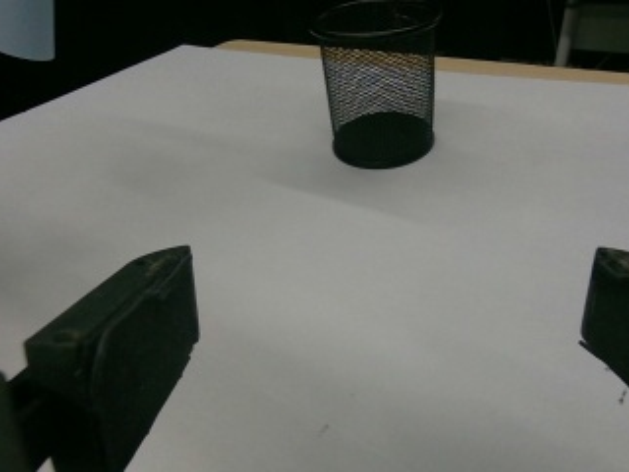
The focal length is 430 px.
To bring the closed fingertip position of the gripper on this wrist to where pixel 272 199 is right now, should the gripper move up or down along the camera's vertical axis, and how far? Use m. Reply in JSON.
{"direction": "up", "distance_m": 0.033}

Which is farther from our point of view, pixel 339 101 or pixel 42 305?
pixel 339 101

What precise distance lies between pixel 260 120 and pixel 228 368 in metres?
0.27

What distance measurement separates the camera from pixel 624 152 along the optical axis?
11.19 inches

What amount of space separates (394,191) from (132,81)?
42.5cm

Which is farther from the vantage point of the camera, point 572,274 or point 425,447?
point 572,274

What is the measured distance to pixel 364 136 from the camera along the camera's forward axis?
1.006 feet

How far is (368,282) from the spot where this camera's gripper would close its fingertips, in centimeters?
12.6

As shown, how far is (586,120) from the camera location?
323mm

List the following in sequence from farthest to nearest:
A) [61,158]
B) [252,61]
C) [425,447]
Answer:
[252,61] → [61,158] → [425,447]

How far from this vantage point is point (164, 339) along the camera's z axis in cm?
7.5

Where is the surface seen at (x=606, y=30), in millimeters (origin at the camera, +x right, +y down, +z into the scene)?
(1009, -712, 1384)

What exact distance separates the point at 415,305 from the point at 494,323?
39 millimetres

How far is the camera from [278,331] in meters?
0.22

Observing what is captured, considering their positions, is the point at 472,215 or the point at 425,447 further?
the point at 472,215

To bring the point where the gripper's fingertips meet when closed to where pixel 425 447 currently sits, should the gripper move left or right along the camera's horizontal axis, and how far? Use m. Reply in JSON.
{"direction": "right", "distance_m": 0.025}

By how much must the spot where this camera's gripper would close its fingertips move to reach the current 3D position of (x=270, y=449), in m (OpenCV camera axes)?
(-0.036, 0.081, 0.065)

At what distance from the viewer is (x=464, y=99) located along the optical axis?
384 millimetres

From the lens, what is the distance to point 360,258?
251 millimetres

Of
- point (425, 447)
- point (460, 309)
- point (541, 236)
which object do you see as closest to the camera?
point (425, 447)

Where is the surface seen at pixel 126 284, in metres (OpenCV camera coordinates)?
(-0.031, 0.008, 0.074)

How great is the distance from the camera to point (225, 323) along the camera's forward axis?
23.1 centimetres

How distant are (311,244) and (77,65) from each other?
129.4 centimetres

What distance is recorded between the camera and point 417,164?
12.46 inches

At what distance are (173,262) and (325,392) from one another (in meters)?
0.13

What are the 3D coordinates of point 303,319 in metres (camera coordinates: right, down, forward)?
(-0.005, 0.043, 0.224)

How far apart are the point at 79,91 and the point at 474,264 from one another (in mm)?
541
